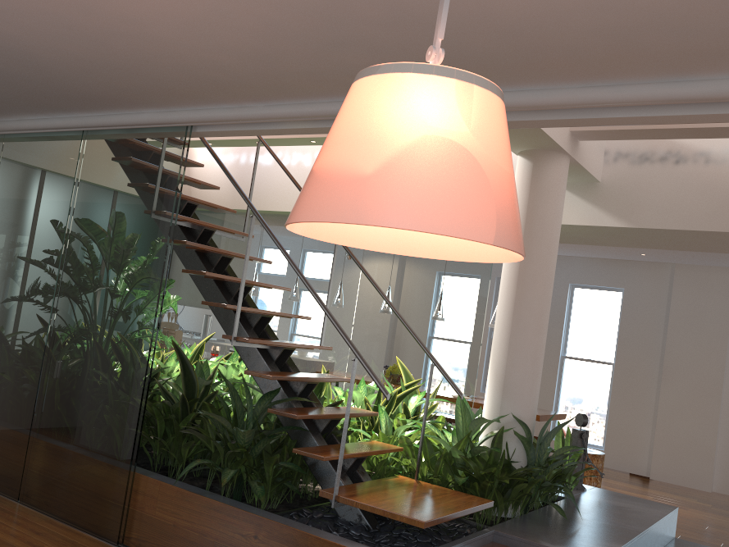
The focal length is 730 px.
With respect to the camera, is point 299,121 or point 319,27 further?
point 299,121

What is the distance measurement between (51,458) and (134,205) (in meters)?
1.55

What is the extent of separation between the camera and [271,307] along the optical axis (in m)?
6.73

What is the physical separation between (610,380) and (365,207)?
9.29m

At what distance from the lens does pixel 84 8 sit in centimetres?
271

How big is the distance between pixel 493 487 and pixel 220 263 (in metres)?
2.16

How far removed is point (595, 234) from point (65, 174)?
368 centimetres

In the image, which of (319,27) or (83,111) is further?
(83,111)

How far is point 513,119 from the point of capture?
3009 mm

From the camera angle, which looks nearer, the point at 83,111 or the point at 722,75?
the point at 722,75

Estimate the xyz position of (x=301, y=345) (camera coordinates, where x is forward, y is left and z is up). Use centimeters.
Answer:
(425, 37, -42)

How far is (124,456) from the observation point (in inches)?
154

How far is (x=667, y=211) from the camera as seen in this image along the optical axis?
4791mm

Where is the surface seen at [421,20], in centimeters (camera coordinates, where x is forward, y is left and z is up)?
(236, -19, 82)

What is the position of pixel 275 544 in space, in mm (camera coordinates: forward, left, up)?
(3373, 415, -1261)

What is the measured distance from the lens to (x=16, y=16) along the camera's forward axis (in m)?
2.90

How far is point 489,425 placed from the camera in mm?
4399

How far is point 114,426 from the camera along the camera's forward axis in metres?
3.99

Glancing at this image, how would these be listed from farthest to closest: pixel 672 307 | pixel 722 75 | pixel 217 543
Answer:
1. pixel 672 307
2. pixel 217 543
3. pixel 722 75

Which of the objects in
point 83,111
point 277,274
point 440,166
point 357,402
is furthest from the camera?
point 277,274

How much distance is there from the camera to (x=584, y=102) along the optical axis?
2.70 meters

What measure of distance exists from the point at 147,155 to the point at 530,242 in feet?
7.59

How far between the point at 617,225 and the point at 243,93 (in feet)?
9.17
